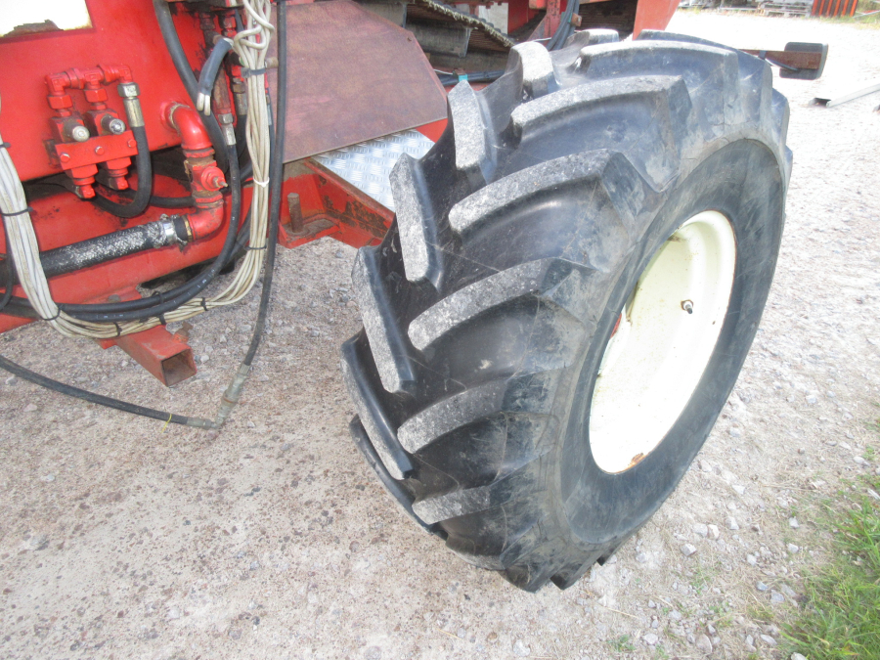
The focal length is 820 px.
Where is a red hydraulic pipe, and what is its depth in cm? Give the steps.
Pixel: (199, 171)
Opposite edges: (186, 106), (212, 233)
Apparent size = √((212 - 186)² + (233 - 106)²) = 130 px
True size ≈ 30.9 cm
Distance = focal length · true size / apparent size = 820 · 30.9 / 130 = 194.9 cm
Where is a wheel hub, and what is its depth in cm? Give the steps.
Pixel: (663, 342)
Opposite edges: (606, 471), (720, 213)
Apparent size = √((720 - 606)² + (471 - 213)²) = 282 px
True size ≈ 73.4 cm
Distance = focal length · true size / apparent size = 820 · 73.4 / 282 = 213.4 cm
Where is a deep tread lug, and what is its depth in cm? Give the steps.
Pixel: (381, 324)
Opposite edges: (360, 249), (401, 391)
Apparent size = √((401 - 360)² + (391 - 249)²) = 148 px
True size ≈ 29.1 cm
Distance = focal length · true size / apparent size = 820 · 29.1 / 148 = 161.2 cm
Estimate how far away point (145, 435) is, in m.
2.499
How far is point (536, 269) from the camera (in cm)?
143.8
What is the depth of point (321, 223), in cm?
235.8
